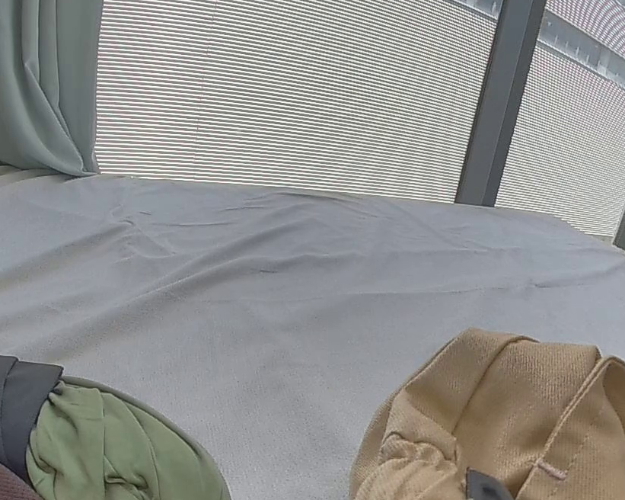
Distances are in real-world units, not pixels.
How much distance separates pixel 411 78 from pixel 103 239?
3.590ft

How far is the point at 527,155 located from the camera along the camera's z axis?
55.27 inches

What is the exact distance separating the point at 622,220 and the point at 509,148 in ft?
2.88

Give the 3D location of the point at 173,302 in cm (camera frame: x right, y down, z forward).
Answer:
(-16.3, 5.8, 46.7)

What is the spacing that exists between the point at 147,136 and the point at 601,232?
201.6cm

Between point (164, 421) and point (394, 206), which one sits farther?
point (394, 206)

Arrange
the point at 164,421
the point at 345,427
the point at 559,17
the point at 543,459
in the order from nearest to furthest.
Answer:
the point at 543,459
the point at 164,421
the point at 345,427
the point at 559,17

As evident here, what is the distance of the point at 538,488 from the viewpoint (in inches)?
2.66

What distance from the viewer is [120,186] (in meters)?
0.93

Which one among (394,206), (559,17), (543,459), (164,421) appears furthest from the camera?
(559,17)

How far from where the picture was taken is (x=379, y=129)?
1.32m

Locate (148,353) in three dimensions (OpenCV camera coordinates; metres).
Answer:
(-0.160, 0.094, 0.376)

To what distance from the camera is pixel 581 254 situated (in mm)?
927

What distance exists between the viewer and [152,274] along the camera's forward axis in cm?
52.6

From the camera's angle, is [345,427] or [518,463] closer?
[518,463]

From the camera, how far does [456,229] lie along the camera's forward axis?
3.169ft

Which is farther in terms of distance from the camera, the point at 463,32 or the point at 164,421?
the point at 463,32

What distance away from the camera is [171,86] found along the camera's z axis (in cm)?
109.6

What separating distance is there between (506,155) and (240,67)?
97.2 cm

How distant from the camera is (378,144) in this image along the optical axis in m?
1.34

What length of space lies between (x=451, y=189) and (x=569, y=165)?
0.58 m

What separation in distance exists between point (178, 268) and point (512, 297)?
0.51 metres

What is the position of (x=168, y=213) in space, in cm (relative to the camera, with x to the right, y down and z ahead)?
(-27.9, -6.9, 78.1)
